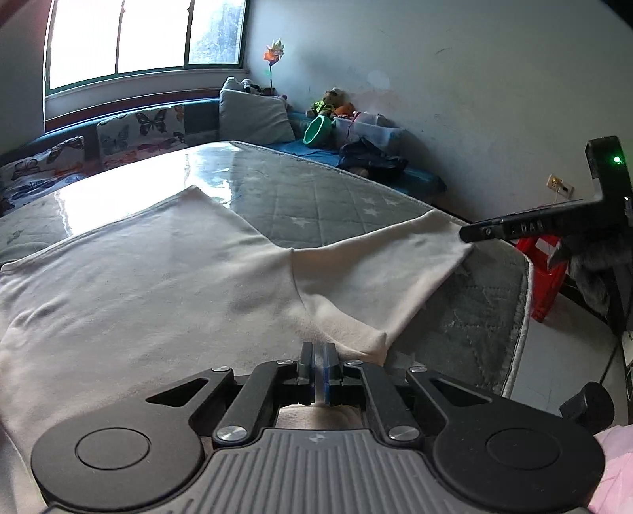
What's the distance from my viewpoint to the quilted grey table cover seen at column 317, row 198? Give it in m.
0.386
What's the depth to the sleeve seen at column 380, row 261? Give it in m.
0.265
Is the point at column 462, row 340 set back farther from the camera than the point at column 246, row 72? Answer yes or no.
no
Could you check which is nearer to the camera, the point at column 542, row 177 or the point at column 436, row 258?
point at column 436, row 258
What's the z-distance of the point at column 245, row 216 from the camera? Give it in m.
0.321
Can you measure the point at column 369, row 248 to the sleeve seen at column 380, row 261? Give it in m.
0.018
